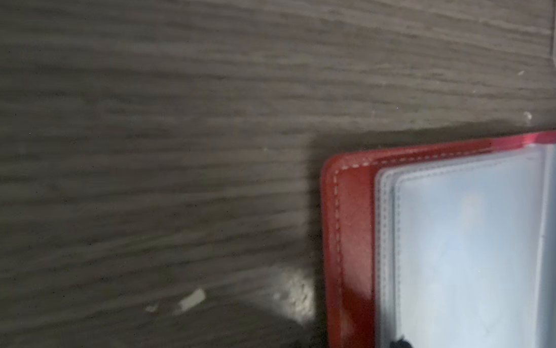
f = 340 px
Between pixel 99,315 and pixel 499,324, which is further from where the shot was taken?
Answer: Pixel 499,324
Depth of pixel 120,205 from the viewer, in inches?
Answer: 3.2in
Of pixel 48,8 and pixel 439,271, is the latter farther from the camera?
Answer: Yes
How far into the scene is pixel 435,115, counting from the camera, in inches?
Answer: 3.8in
